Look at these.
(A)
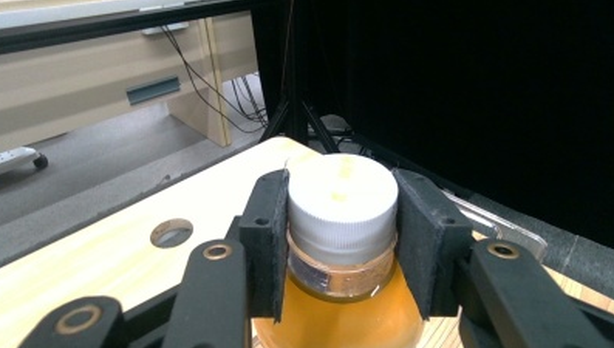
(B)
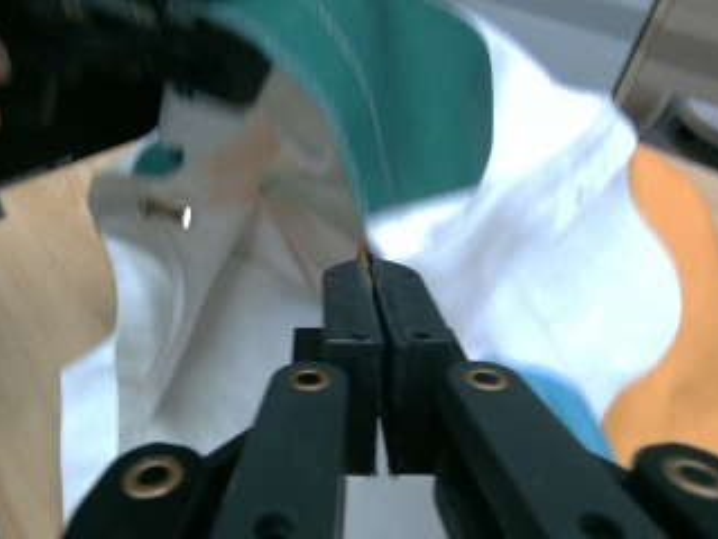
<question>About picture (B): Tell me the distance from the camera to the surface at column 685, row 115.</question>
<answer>approx. 174.7 cm</answer>
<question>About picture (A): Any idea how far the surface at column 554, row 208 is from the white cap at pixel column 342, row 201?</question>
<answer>approx. 122.8 cm</answer>
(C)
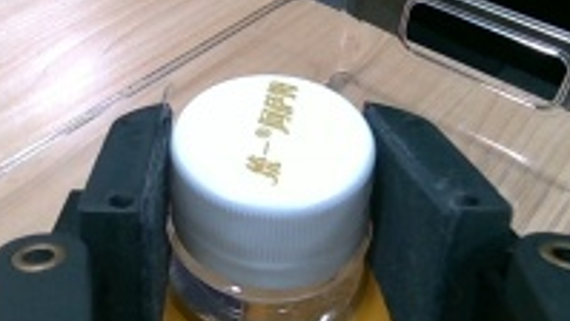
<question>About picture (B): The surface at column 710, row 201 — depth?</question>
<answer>approx. 45.2 cm</answer>
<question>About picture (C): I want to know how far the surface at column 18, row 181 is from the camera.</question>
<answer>approx. 30.1 cm</answer>
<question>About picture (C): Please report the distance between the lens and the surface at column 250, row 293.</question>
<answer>approx. 8.8 cm</answer>
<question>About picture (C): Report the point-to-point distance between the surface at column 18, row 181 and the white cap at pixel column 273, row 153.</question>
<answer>approx. 25.0 cm</answer>
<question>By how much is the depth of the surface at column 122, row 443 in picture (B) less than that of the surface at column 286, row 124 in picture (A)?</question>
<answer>124.8 cm</answer>
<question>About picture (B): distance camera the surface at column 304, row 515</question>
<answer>approx. 4.7 cm</answer>
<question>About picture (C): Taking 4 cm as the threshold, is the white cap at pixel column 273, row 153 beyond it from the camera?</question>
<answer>yes</answer>
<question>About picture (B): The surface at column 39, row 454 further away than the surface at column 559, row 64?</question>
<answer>no</answer>
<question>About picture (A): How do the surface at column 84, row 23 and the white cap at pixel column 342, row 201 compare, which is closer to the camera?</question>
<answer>the white cap at pixel column 342, row 201</answer>
